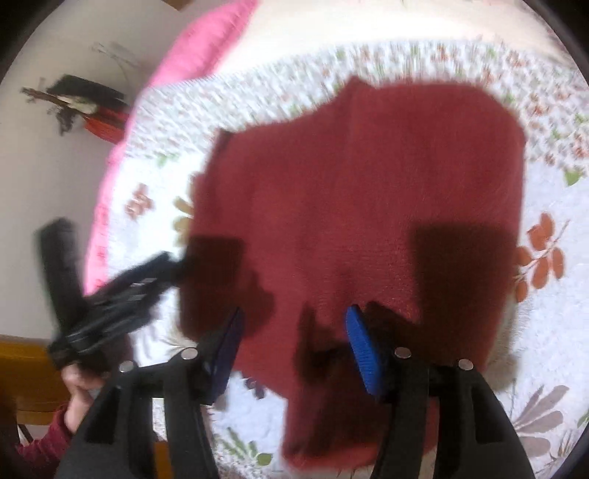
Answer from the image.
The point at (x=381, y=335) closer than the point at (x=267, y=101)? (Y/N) Y
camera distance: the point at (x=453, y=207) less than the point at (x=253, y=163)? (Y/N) Y
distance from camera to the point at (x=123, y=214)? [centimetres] 37.2 cm
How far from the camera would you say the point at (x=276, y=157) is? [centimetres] 23.0 cm
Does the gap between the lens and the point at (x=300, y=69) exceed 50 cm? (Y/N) N
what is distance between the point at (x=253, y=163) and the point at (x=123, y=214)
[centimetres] 33.9 cm
